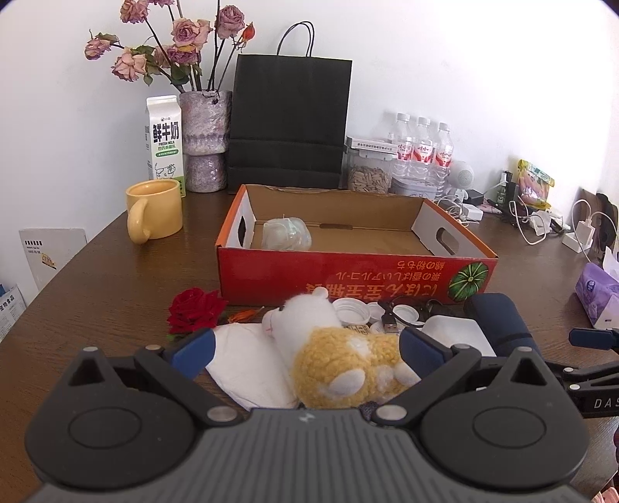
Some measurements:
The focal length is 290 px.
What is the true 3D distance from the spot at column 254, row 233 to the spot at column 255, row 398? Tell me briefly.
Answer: About 30.2 centimeters, straight-line.
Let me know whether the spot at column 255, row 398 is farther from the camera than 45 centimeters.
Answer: No
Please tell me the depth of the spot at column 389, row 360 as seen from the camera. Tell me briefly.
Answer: Somewhere near 18.6 centimeters.
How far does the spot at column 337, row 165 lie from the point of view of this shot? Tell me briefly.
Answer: That's 61.8 centimeters.
